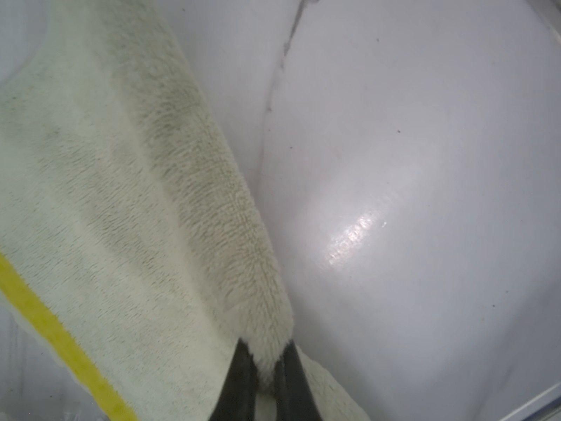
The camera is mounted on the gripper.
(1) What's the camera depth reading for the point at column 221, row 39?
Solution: 111 millimeters.
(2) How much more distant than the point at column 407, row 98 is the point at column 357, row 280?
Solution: 22 millimeters.
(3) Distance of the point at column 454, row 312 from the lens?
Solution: 141 millimeters.
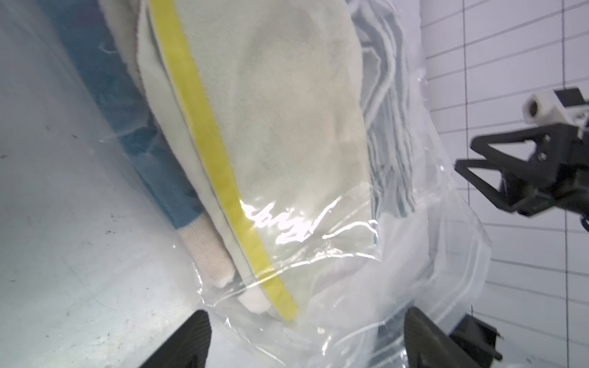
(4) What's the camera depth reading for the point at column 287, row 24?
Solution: 158 millimeters.
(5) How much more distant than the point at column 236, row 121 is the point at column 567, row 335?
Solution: 357 millimeters.
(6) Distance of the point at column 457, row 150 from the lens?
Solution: 613 millimeters.
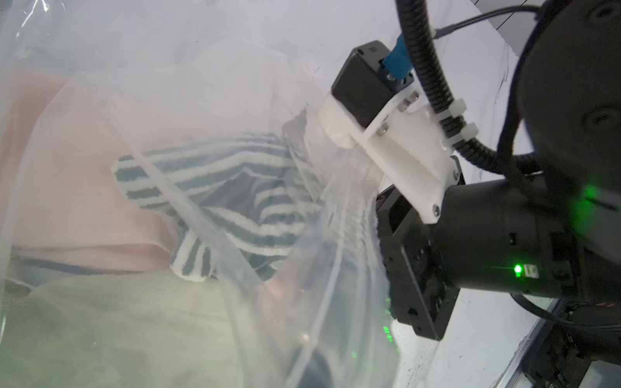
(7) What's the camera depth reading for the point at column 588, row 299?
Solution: 115 millimeters.
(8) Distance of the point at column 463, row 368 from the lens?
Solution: 321 millimeters.
